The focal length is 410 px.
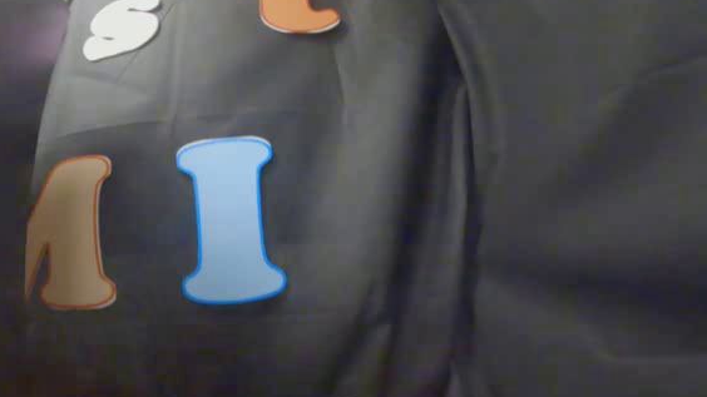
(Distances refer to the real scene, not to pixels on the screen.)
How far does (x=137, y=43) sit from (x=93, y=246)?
49.7cm

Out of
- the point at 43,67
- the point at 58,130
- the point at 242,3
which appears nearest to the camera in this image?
the point at 43,67

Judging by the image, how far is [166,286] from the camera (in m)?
0.59

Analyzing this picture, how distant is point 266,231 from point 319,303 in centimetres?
16.0

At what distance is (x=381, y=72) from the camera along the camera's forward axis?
2.484 ft

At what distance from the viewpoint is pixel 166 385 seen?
542mm

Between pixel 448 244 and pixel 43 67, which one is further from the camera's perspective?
pixel 448 244

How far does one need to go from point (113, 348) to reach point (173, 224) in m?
0.26

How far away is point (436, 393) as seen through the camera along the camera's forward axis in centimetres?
64.5

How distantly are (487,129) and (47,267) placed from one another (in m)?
0.80

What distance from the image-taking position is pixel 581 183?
0.50 m

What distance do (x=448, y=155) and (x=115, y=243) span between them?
606 mm

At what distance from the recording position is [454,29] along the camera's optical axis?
0.78 metres

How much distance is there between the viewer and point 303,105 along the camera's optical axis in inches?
28.50

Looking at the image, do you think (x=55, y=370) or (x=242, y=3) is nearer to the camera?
(x=55, y=370)

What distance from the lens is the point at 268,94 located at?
2.360ft

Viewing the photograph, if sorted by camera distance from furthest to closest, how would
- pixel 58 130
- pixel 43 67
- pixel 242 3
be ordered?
pixel 242 3
pixel 58 130
pixel 43 67

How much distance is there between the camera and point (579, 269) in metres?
0.48

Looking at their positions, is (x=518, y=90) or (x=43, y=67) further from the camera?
(x=518, y=90)

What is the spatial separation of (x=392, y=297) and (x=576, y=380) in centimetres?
34.1

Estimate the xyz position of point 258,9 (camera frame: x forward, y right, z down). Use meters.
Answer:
(0.781, -0.171, -0.472)

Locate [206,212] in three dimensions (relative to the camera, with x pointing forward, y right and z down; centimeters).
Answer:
(63.8, -23.8, 2.3)

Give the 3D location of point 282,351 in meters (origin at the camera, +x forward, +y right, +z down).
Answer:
(0.606, -0.105, 0.279)
